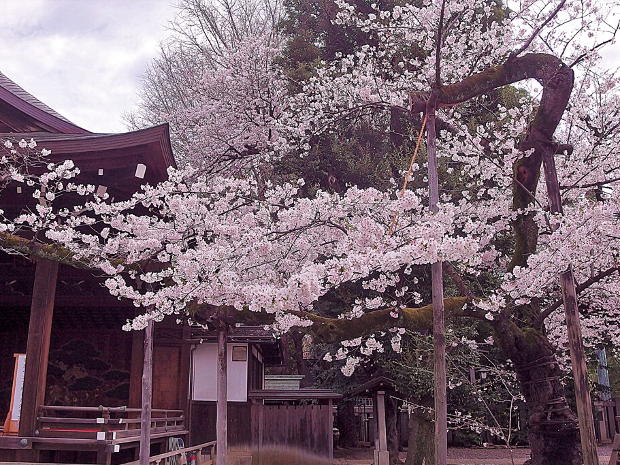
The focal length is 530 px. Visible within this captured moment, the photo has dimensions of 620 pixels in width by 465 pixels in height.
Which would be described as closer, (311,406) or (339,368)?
(311,406)

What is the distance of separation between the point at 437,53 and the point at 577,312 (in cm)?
337

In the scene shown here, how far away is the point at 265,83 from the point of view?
1719cm

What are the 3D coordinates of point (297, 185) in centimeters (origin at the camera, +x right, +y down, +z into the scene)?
(-37, -134, 1512)

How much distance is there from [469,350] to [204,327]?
7.63 meters

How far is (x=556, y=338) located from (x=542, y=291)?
229 centimetres

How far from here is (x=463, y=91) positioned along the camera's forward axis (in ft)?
23.4

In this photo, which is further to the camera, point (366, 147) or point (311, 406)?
point (366, 147)

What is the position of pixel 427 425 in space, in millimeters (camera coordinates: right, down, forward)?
(2714, 4470, 12389)

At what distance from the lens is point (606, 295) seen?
31.2 ft

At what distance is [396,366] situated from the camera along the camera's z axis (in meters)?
13.4

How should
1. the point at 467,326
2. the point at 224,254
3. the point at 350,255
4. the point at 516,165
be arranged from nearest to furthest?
the point at 350,255, the point at 224,254, the point at 516,165, the point at 467,326

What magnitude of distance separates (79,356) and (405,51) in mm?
11869

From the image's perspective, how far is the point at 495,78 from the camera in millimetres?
7510

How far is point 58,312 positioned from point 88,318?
0.60 meters

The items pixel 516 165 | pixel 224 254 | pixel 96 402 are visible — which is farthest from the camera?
pixel 96 402

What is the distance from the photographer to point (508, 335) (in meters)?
7.91

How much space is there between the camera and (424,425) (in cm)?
1242

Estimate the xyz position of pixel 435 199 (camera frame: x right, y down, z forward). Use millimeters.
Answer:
(1271, -332, 5427)

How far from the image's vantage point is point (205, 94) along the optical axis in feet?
60.0

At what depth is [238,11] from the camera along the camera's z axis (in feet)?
71.6

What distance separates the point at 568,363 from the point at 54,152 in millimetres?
11253

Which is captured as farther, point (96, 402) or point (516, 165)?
point (96, 402)
